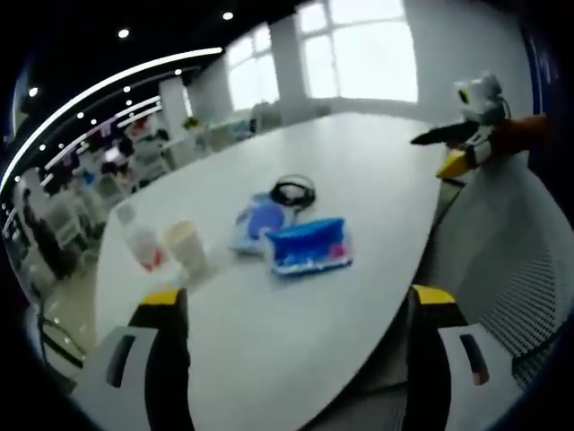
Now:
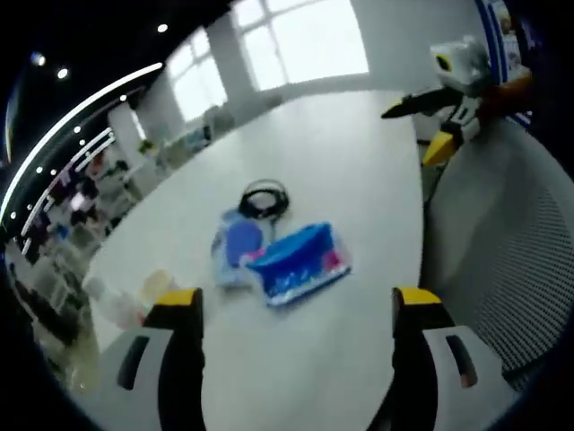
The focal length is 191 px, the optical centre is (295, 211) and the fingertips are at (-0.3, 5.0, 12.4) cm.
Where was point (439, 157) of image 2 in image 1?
[452, 172]
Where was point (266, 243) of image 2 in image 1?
[286, 225]
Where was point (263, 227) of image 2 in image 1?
[286, 212]
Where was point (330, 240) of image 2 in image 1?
[340, 233]
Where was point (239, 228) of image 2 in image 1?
[265, 209]
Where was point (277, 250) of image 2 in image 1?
[293, 230]
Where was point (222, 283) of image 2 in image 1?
[239, 247]
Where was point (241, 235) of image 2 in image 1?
[266, 215]
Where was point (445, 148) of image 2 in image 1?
[457, 164]
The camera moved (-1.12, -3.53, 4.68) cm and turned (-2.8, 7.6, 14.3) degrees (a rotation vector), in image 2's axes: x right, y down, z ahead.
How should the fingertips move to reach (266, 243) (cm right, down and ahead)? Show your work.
In image 1: (286, 225)
Lens distortion: small
Without the rotation = (286, 225) rotated by (2.8, -7.6, -14.3) degrees = (263, 221)
Disparity in y = 221 - 243 = -22 px
Pixels from centre = 221 - 211 = 10 px
Depth = (focal length · move down - pixels from centre · move ahead) / disparity = (191 · (-3.53) - 10 · 4.68) / (-22) = (-674.23 - 46.8) / (-22) = -721.03 / (-22) = 32.8 cm
Right of the camera = (x - centre x) · depth / focal length = (266 - 295) · 32.8 / 191 = -5.0 cm
Down from the camera = (y - centre y) · depth / focal length = (243 - 211) · 32.8 / 191 = 5.5 cm
From the fingertips = (right, down, depth) - fingertips = (-5.0, 5.5, 32.8) - (-0.3, 5.0, 12.4) = (-4.7, 0.5, 20.4) cm
Between the fingers? no
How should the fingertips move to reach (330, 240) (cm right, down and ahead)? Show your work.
In image 1: (340, 233)
Lens distortion: small
Without the rotation = (340, 233) rotated by (2.8, -7.6, -14.3) degrees = (317, 215)
Disparity in y = 215 - 240 = -25 px
Pixels from centre = 215 - 211 = 4 px
Depth = (focal length · move down - pixels from centre · move ahead) / disparity = (191 · (-3.53) - 4 · 4.68) / (-25) = (-674.23 - 18.72) / (-25) = -692.95 / (-25) = 27.7 cm
Right of the camera = (x - centre x) · depth / focal length = (330 - 295) · 27.7 / 191 = 5.1 cm
Down from the camera = (y - centre y) · depth / focal length = (240 - 211) · 27.7 / 191 = 4.2 cm
From the fingertips = (right, down, depth) - fingertips = (5.1, 4.2, 27.7) - (-0.3, 5.0, 12.4) = (5.4, -0.8, 15.3) cm
Between the fingers? no
